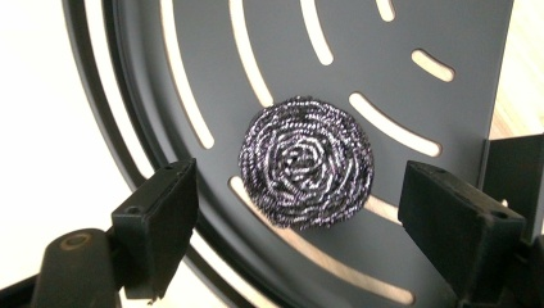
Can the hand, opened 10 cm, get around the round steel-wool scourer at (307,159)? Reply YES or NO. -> YES
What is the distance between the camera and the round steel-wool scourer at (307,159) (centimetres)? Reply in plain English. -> From where the picture was taken, the round steel-wool scourer at (307,159) is about 11.6 cm away.
